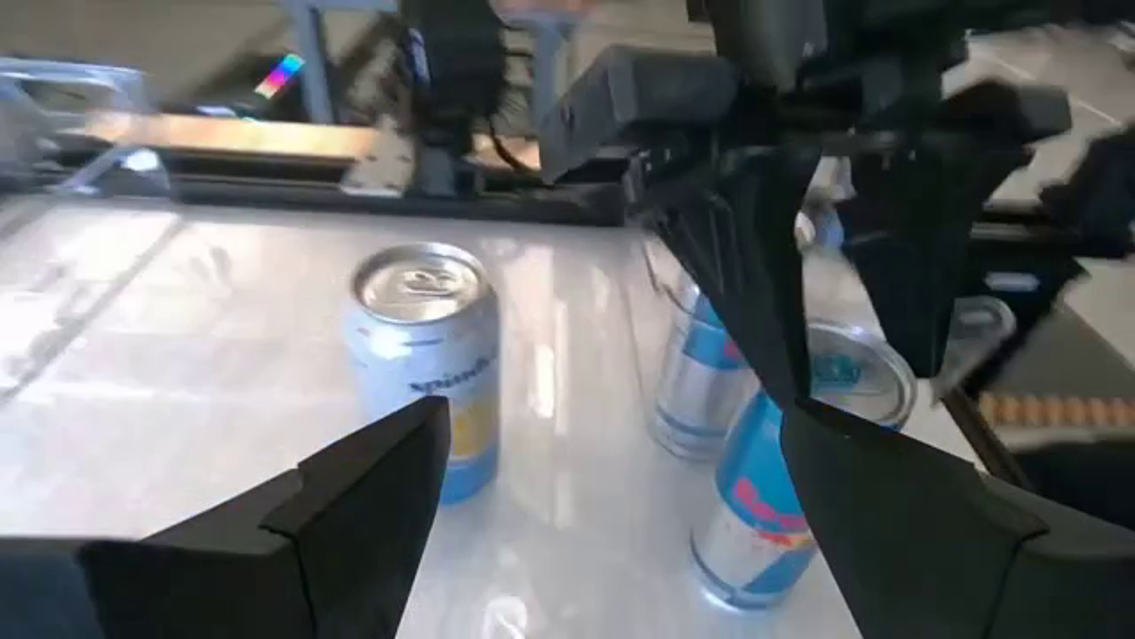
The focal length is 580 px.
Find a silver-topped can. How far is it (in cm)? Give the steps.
Location: (422, 313)
Edge pixels: (357, 373), (499, 373)
Size in the image = 499 - 357 = 142 px
Physical size ≈ 5.8 cm
Distance = focal length · physical size / size in the image = 580 · 5.8 / 142 = 23.7 cm
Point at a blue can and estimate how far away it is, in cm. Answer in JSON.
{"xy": [751, 542], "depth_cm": 22.8}
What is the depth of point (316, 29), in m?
1.46
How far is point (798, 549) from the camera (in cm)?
22.5
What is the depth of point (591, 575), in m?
0.27
